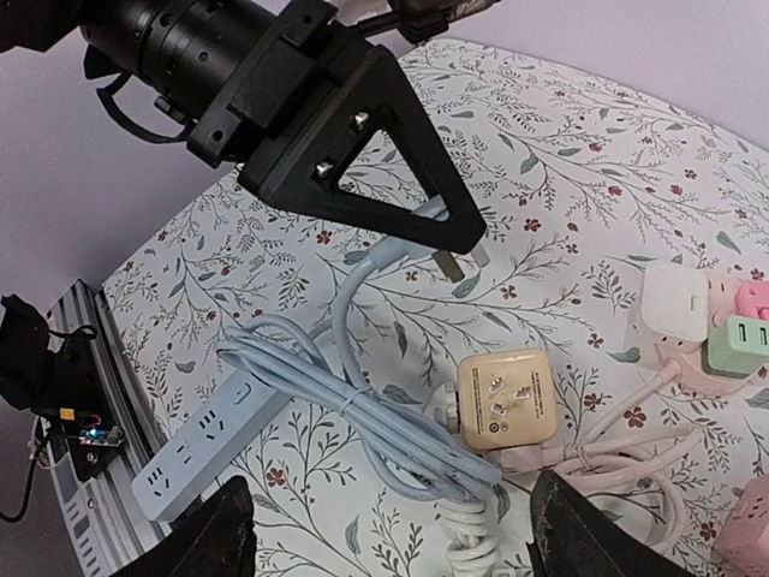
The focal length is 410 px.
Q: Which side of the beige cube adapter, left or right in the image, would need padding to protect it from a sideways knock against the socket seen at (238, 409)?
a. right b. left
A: b
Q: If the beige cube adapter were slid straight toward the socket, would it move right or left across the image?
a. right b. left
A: b
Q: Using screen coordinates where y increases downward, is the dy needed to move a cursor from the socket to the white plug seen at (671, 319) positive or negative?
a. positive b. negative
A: b
